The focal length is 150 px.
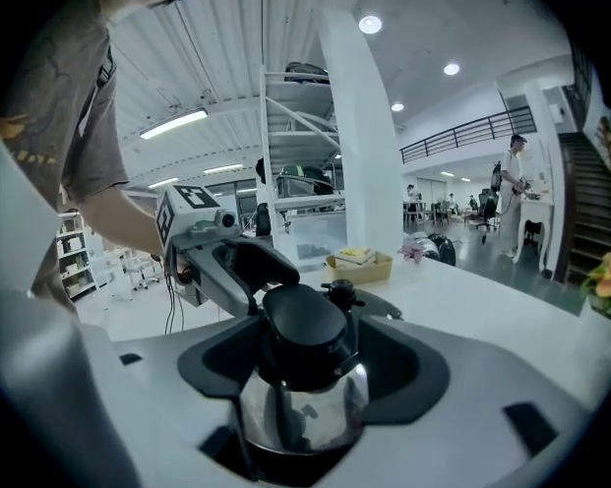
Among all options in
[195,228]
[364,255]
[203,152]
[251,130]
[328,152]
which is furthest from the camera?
[203,152]

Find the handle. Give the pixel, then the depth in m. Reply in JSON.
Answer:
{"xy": [303, 320], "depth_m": 0.088}

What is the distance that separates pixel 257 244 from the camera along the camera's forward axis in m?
0.19

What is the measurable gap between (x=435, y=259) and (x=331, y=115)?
4.869 feet

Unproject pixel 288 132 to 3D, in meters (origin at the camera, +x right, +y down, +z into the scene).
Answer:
(-0.104, -0.693, 0.788)

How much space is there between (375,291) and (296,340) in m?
0.28

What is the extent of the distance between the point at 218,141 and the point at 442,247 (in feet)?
14.61

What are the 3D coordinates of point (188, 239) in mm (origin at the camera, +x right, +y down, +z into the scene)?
(-132, -5, 142)

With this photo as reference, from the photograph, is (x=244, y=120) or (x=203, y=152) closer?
(x=244, y=120)

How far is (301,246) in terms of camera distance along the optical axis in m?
1.03

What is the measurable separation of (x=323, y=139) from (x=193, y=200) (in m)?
1.01

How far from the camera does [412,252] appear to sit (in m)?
0.37

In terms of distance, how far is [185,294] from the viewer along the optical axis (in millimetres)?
173

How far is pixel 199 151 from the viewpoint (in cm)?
303.2

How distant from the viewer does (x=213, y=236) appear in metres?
0.17

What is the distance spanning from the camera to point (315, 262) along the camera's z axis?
1.02m

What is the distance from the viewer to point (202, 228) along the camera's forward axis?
156 millimetres

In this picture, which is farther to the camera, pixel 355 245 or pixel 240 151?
pixel 240 151
